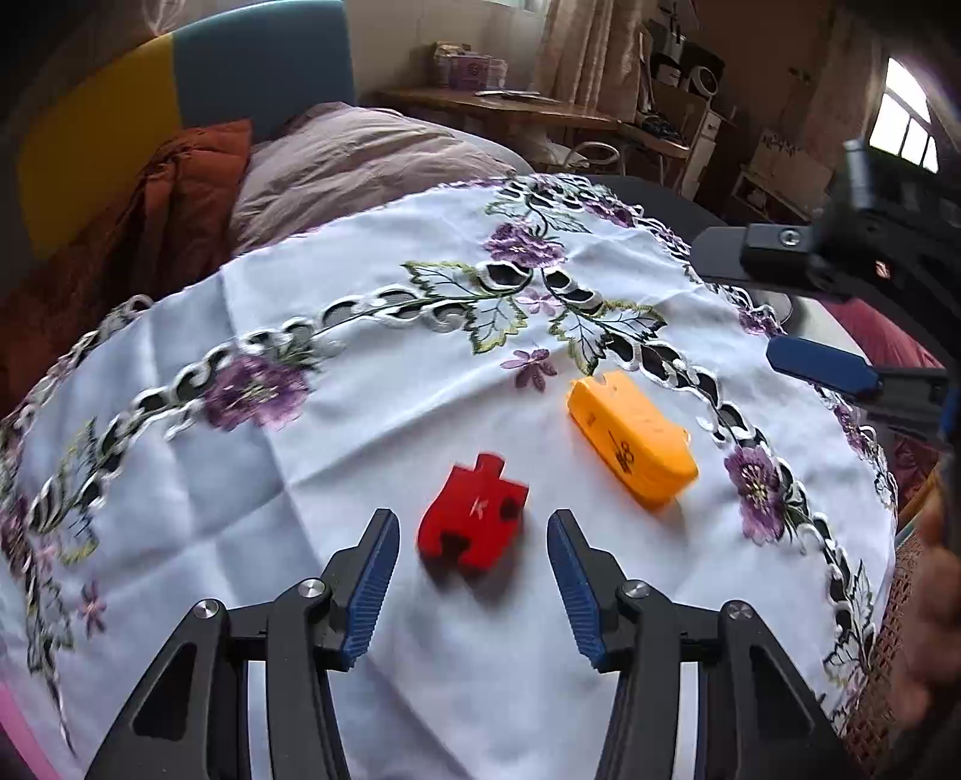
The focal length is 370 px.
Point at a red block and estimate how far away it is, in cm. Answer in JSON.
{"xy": [478, 507], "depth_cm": 13.6}
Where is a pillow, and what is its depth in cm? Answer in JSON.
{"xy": [342, 161], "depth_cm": 34.1}
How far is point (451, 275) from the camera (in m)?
0.231
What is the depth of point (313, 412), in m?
0.164
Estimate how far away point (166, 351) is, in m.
0.174
